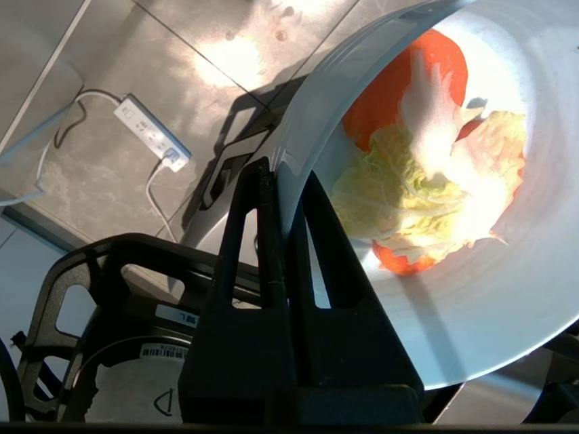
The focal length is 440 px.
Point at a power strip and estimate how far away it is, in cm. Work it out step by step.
Position in the image: (133, 114)
Endpoints: (121, 102), (185, 164)
Size in pixels = √((185 - 121)² + (164 - 102)²) = 89 px
True size ≈ 21.1 cm
Depth = focal length × true size / size in pixels = 440 × 21.1 / 89 = 104.3 cm
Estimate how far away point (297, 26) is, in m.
0.947
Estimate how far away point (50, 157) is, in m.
1.121
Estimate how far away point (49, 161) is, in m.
1.125
